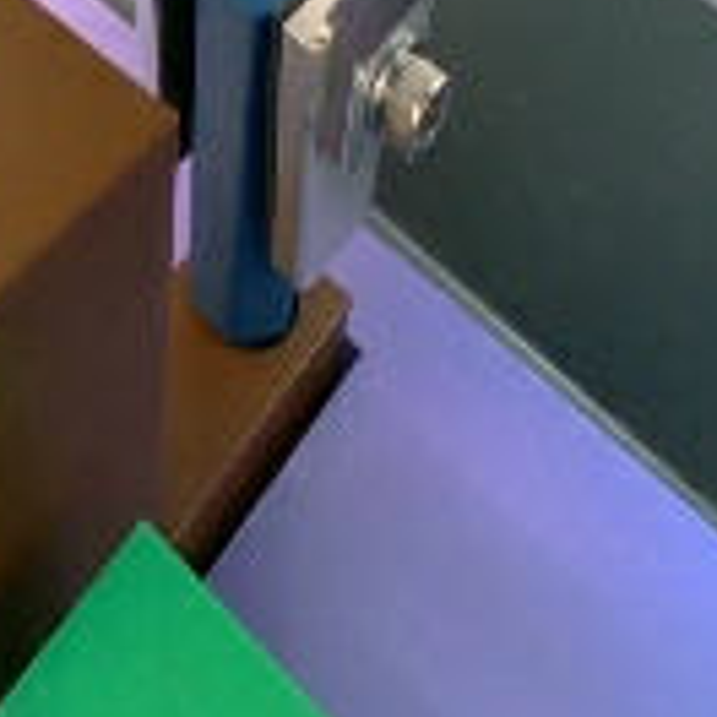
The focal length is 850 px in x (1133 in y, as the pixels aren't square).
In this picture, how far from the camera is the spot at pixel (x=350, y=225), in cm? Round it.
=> I'd say 15 centimetres.
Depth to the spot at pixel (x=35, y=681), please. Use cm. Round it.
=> Estimated at 8 centimetres.
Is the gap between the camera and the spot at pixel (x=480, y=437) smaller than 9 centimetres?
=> No.
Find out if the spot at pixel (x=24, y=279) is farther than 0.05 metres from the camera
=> Yes.
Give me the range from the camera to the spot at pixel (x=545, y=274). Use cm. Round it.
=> It's roughly 26 centimetres from the lens.
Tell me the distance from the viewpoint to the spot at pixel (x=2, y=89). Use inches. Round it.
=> I'd say 3 inches.
